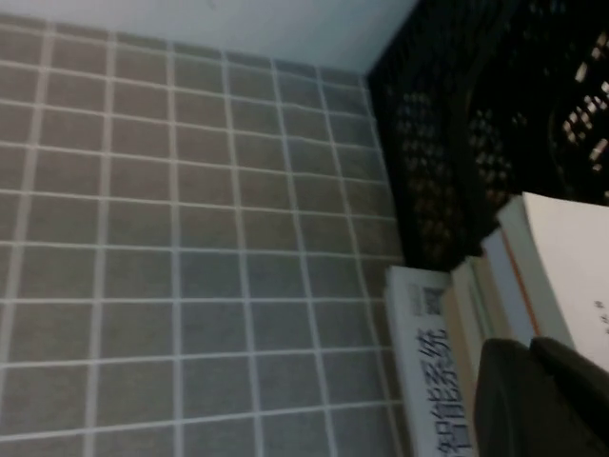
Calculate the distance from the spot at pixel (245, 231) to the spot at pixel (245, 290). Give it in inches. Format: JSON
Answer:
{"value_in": 2.1}
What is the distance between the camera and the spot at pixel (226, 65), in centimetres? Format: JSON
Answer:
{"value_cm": 55.7}
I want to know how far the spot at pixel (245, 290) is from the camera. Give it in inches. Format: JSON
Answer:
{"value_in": 16.5}
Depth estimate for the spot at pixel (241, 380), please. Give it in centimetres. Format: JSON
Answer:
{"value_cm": 37.8}
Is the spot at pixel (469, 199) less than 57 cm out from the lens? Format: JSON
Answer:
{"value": true}
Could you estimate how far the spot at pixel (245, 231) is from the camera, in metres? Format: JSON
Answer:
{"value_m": 0.450}
